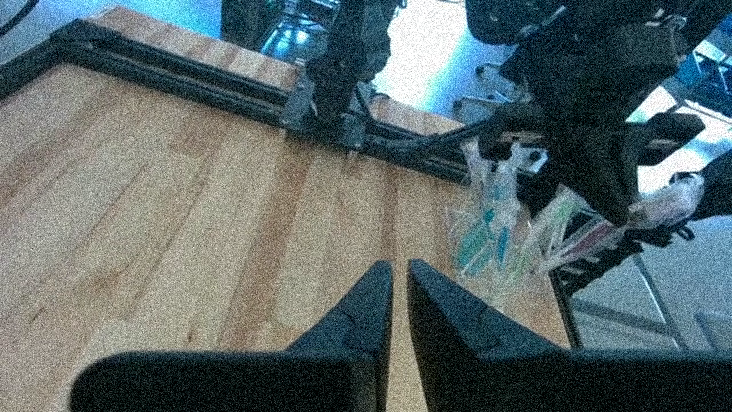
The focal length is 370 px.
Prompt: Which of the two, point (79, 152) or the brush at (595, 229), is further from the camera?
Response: point (79, 152)

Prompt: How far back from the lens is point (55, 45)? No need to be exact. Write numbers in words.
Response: forty-nine centimetres

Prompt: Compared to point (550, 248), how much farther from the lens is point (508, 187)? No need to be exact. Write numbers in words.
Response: six centimetres

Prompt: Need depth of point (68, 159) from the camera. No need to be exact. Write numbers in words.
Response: forty centimetres

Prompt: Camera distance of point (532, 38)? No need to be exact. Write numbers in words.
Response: thirty-six centimetres

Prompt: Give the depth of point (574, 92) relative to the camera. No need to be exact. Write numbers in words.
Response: thirty centimetres

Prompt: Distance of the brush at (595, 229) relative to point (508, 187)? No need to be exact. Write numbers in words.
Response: eleven centimetres

